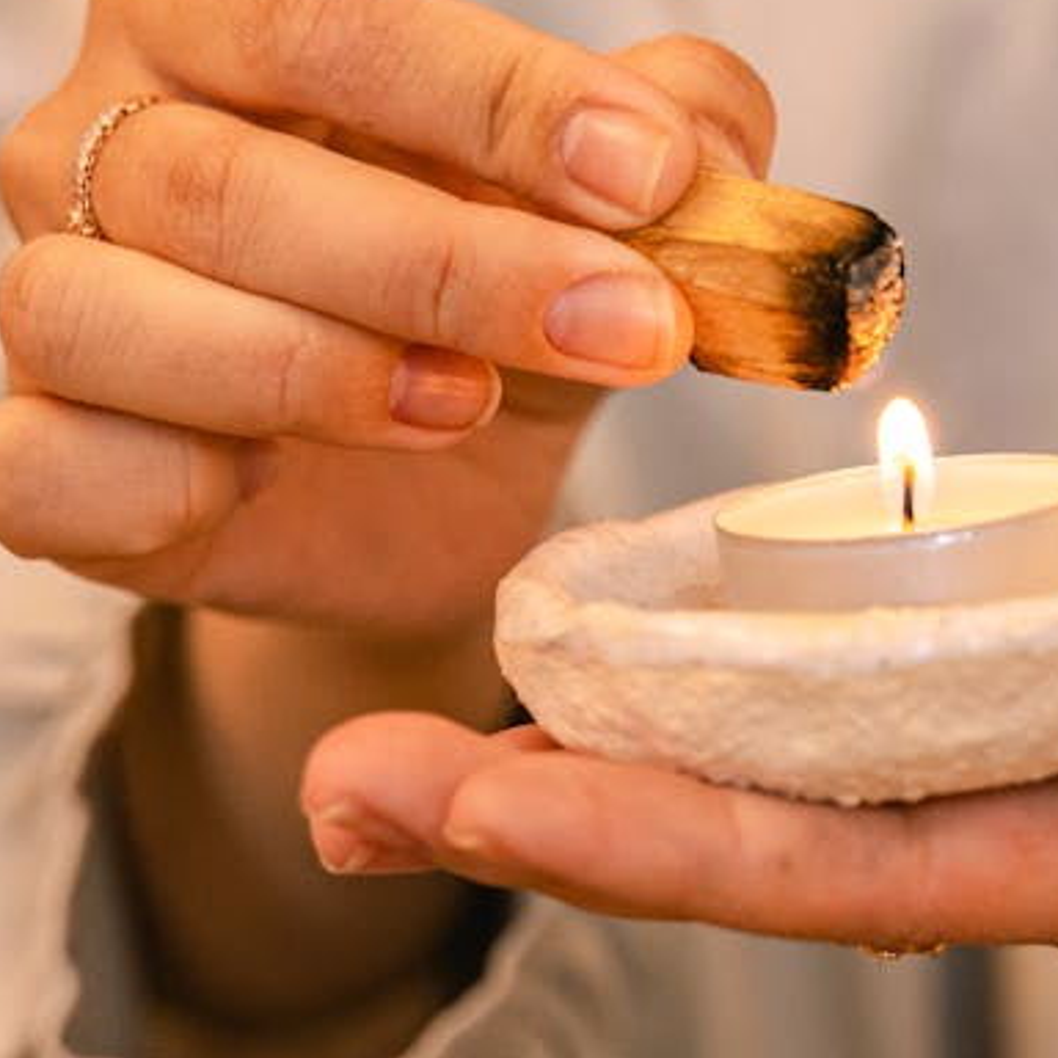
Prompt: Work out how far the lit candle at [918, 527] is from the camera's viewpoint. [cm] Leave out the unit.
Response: 41.9

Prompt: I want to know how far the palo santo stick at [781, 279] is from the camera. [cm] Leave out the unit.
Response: 41.2

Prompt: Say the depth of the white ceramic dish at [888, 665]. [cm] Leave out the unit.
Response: 38.3

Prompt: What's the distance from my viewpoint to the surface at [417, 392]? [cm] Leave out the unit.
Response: 42.7

